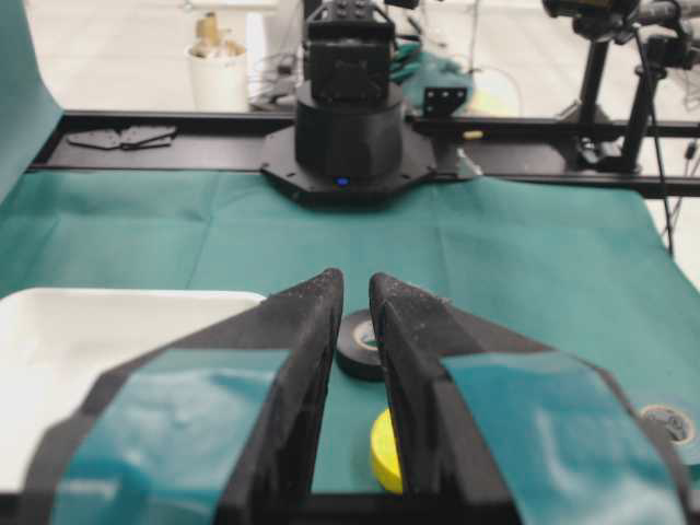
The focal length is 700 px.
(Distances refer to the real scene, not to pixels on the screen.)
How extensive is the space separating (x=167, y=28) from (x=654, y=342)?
379.2 centimetres

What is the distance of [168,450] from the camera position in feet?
0.249

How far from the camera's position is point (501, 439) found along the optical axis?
84 mm

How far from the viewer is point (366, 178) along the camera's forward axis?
0.779 m

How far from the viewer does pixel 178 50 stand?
3580 mm

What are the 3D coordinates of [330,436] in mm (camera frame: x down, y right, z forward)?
(126, -5, 490)

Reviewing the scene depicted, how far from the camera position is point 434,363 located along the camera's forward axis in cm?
10.0

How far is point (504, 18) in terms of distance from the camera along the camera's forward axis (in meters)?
4.208

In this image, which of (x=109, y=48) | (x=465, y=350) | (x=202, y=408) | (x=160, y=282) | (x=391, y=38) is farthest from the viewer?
(x=109, y=48)

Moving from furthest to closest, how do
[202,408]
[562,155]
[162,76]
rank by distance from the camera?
[162,76] → [562,155] → [202,408]

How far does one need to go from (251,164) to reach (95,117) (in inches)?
9.76

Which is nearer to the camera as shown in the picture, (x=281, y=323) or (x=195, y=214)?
(x=281, y=323)

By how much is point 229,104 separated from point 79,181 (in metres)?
1.845

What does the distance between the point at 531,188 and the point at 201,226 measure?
0.380 metres

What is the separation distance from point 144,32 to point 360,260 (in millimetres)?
3584

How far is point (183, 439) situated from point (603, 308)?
23.63 inches

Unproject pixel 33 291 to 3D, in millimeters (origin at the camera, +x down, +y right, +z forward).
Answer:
(27, -247, 562)

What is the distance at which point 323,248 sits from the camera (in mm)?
697

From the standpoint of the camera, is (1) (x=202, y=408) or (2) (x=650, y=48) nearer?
(1) (x=202, y=408)

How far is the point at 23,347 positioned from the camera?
55.1cm

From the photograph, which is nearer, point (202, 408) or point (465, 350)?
point (202, 408)

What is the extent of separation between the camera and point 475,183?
81.3 cm

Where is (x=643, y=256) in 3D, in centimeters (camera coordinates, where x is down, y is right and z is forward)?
(-0.1, 30.6, 69.5)
